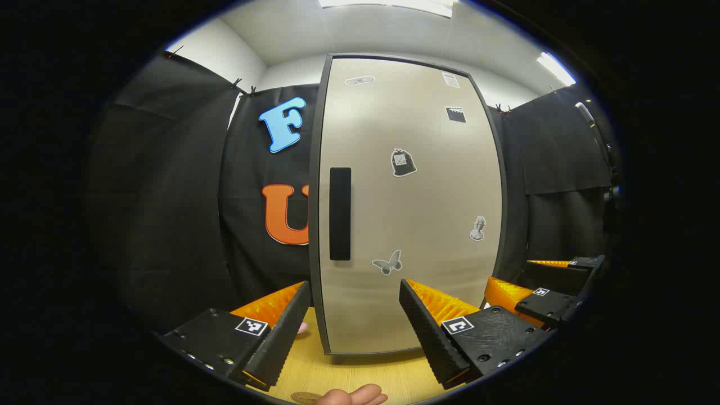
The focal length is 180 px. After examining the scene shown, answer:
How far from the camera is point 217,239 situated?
2.141 feet

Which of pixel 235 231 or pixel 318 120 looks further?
pixel 235 231

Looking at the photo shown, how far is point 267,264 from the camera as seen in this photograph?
2.333ft

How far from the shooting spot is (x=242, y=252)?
710 millimetres

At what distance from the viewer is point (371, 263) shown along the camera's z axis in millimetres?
269

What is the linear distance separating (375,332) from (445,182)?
0.345 metres

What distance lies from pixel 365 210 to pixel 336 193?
0.172 feet

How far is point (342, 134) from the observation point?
0.889ft

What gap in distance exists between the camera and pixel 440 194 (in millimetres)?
274

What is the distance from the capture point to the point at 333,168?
10.25 inches

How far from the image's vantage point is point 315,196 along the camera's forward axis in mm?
267

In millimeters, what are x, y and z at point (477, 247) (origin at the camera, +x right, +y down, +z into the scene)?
(225, 92, 276)

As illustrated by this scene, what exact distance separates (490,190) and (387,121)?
241 millimetres

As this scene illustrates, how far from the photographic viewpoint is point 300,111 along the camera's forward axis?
78.2cm

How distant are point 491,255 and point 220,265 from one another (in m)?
1.028

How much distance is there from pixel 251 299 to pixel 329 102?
3.341 ft

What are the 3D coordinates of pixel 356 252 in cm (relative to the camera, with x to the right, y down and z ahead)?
(-0.2, 8.3, 26.9)

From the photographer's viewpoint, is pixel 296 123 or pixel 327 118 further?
pixel 296 123

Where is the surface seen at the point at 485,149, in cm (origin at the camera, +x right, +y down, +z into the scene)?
(25.4, -12.3, 27.6)

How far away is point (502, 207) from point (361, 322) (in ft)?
1.210

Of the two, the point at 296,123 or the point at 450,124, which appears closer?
the point at 450,124
